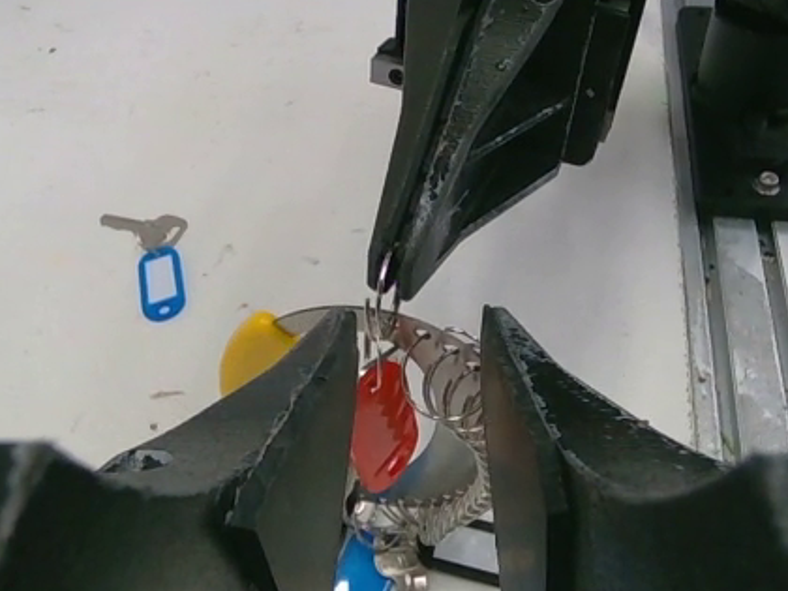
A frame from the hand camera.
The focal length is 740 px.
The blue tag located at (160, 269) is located 27.4 centimetres from the end effector's fingertips.
